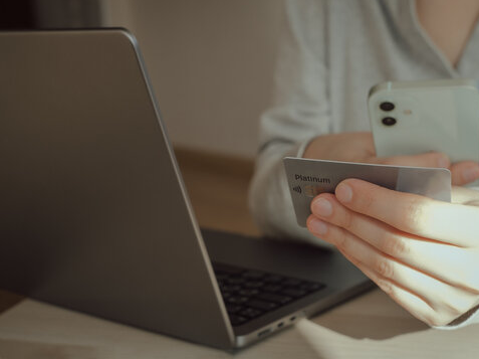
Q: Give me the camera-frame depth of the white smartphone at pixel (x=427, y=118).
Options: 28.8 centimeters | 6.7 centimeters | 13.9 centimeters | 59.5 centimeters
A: 59.5 centimeters
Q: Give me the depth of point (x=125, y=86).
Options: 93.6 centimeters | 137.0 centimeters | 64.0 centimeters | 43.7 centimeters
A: 43.7 centimeters
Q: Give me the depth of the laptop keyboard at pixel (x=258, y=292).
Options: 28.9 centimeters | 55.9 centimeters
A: 55.9 centimeters
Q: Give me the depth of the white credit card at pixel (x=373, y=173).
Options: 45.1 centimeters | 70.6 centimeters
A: 45.1 centimeters
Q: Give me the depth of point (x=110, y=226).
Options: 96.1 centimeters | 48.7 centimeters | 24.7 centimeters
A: 48.7 centimeters
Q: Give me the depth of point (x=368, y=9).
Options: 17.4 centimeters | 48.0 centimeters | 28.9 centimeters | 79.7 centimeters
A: 79.7 centimeters
